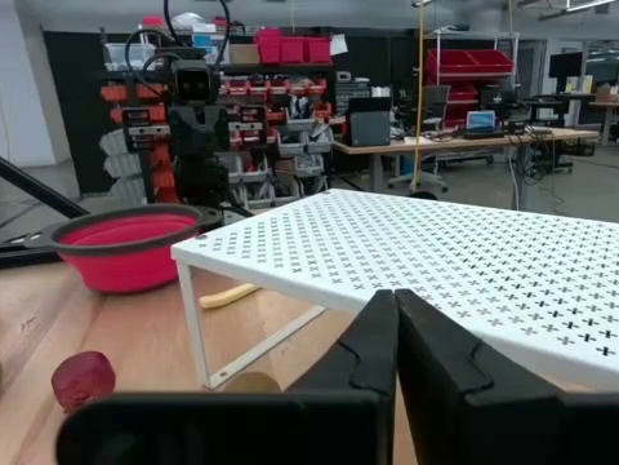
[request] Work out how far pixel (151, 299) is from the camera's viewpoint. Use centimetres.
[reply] 55.9 centimetres
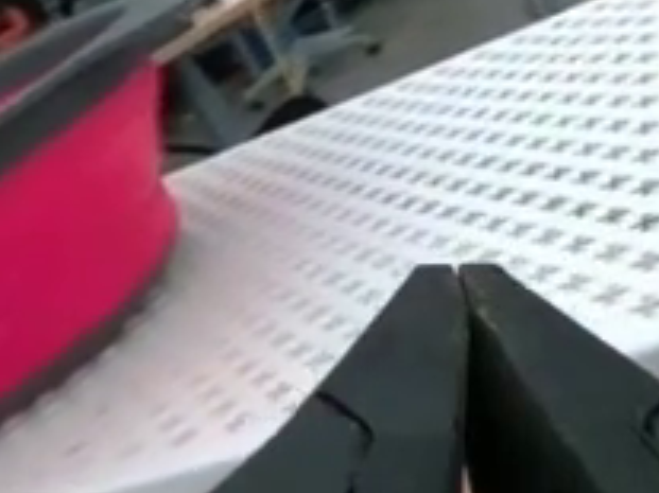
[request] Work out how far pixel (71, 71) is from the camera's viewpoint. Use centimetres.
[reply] 27.2 centimetres
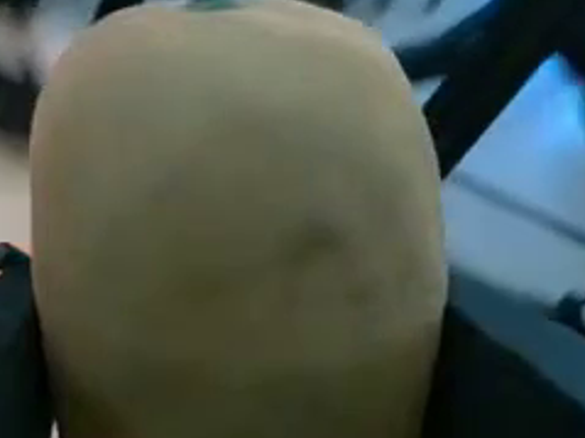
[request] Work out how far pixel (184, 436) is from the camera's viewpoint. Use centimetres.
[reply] 8.8 centimetres
